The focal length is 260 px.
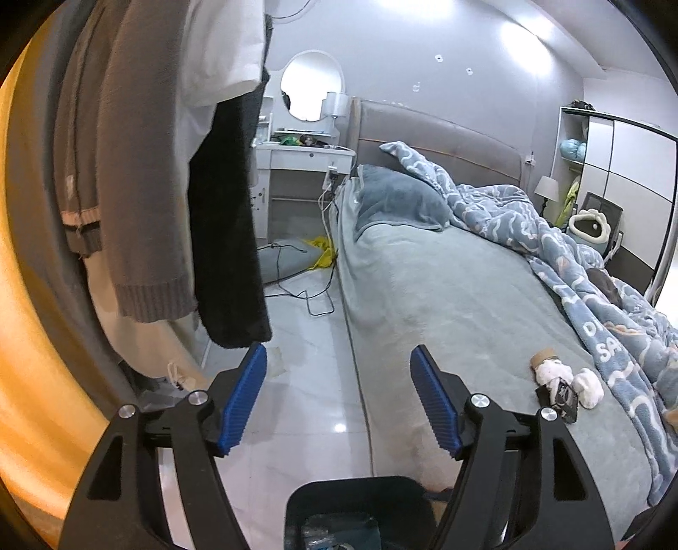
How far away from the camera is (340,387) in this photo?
0.798 m

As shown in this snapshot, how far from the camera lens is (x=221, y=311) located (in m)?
0.491

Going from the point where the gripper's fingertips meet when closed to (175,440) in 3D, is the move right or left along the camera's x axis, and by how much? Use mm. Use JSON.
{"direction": "left", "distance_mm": 46}

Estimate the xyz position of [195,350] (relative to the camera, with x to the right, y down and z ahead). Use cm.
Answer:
(-27.4, 13.4, 43.6)

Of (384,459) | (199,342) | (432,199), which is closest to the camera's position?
(384,459)

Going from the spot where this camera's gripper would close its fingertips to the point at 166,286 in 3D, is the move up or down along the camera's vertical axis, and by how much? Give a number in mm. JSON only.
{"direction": "up", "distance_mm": 29}

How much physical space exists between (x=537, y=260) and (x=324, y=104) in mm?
1440

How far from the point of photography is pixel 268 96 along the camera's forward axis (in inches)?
53.41

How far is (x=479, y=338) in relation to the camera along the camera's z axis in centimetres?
40.9

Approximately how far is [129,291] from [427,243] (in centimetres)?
79.1

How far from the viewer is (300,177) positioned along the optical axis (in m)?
1.647

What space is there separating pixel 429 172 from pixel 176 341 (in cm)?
130.3

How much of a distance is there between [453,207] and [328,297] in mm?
740

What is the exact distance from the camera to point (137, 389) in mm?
581

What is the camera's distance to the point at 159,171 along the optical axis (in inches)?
6.87

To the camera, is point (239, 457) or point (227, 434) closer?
point (227, 434)

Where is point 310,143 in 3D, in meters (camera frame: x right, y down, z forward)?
(-0.164, -0.849, 1.447)

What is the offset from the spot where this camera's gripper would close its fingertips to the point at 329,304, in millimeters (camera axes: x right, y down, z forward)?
(-36, 76, 1051)

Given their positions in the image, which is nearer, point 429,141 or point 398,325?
point 398,325

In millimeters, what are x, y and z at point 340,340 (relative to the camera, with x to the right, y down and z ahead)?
(14, 234, 999)

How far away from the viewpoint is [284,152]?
1.334 meters

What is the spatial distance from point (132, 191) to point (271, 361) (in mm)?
787

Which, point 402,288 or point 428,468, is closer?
point 428,468

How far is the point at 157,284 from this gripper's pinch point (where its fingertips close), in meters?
0.188

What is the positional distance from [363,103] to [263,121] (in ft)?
2.187

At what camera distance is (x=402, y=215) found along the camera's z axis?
1.002m

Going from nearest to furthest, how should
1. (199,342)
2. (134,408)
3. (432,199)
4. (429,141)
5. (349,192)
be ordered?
1. (134,408)
2. (199,342)
3. (432,199)
4. (349,192)
5. (429,141)
